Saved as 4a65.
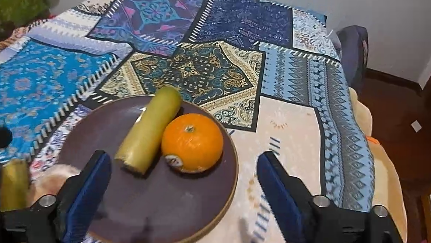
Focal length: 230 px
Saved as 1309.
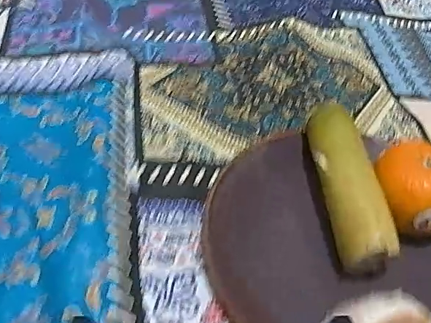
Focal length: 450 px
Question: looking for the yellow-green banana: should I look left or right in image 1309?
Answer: Right

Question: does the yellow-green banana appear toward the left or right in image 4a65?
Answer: Left

